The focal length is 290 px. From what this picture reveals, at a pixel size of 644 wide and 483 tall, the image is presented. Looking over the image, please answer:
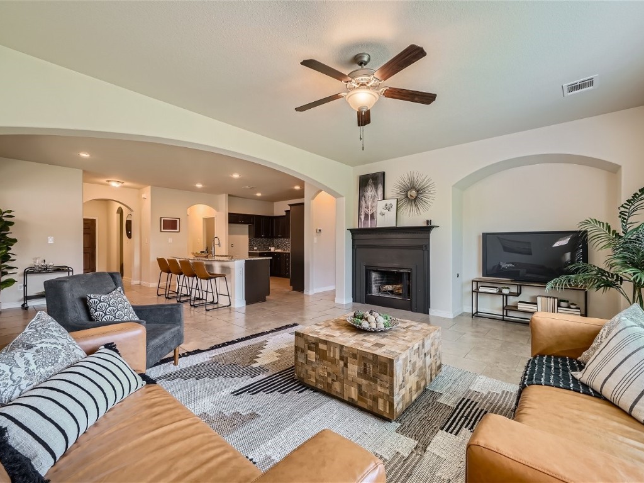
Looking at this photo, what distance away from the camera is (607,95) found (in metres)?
2.83

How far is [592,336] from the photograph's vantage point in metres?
1.77

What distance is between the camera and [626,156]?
3183mm

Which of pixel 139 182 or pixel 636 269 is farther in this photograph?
pixel 139 182

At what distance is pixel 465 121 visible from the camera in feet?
11.4

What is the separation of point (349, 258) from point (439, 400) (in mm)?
3597

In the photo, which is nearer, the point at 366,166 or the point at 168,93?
the point at 168,93

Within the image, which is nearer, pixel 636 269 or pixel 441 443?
pixel 441 443

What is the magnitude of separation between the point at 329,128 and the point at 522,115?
2.24m

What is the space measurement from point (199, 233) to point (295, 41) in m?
9.23

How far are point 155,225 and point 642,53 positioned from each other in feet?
28.8

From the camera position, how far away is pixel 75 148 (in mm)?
4553

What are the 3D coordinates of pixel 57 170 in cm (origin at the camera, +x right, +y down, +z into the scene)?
(-508, -137, 572)

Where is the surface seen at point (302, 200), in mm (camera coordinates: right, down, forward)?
(-614, -1308, 9452)

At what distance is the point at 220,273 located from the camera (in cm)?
555

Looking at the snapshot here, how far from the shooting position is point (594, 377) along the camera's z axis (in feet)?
4.71

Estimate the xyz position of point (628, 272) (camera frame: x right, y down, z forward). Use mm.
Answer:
(2566, 261, 2394)

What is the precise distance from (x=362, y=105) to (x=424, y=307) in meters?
3.43

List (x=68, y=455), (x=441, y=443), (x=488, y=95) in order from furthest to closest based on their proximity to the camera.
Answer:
(x=488, y=95), (x=441, y=443), (x=68, y=455)

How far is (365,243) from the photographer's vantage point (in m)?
5.35

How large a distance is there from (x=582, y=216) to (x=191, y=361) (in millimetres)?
5080

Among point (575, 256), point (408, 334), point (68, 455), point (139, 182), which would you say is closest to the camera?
point (68, 455)

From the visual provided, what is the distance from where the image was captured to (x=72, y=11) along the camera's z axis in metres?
1.87
